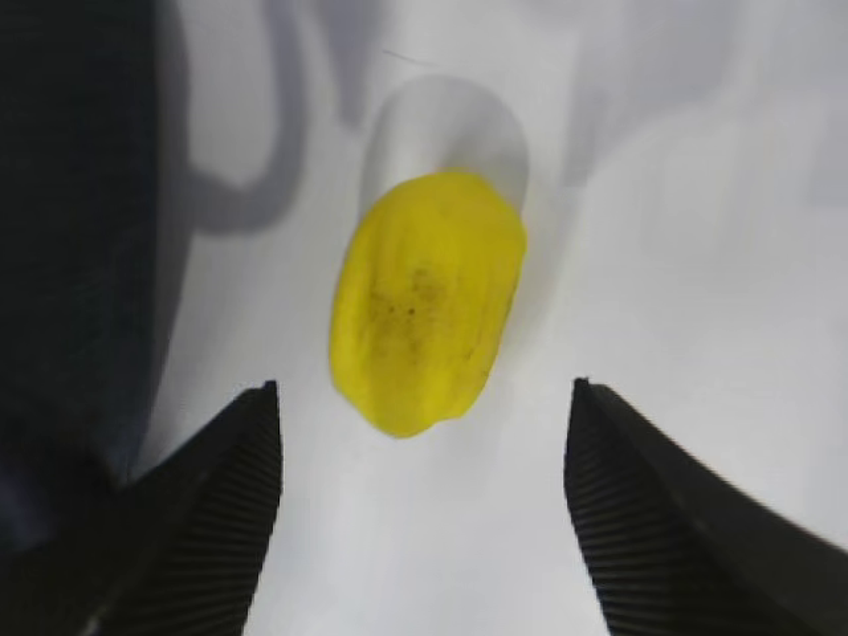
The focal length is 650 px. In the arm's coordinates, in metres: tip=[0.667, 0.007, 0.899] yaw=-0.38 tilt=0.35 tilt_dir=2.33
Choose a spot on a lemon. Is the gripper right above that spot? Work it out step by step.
Lemon: at (427, 319)
Spot straight below the gripper: (447, 388)
Offset right in the image: about -0.004 m
Offset up in the image: about 0.016 m
Image right, in the arm's axes = (cos(yaw), sin(yaw)) = (cos(-0.38), sin(-0.38)) = (0.929, -0.371)
Image up, in the arm's axes = (-sin(yaw), cos(yaw)) = (0.371, 0.929)
Move = offset right * image right + offset up * image up = -0.004 * (0.929, -0.371) + 0.016 * (0.371, 0.929) = (0.002, 0.016) m
Target = tip + move = (0.667, 0.007) + (0.002, 0.016) = (0.669, 0.023) m
Length of the move = sqrt(0.002^2 + 0.016^2) = 0.016 m
Lined up (within 0.02 m)? 0.016 < 0.02, so yes
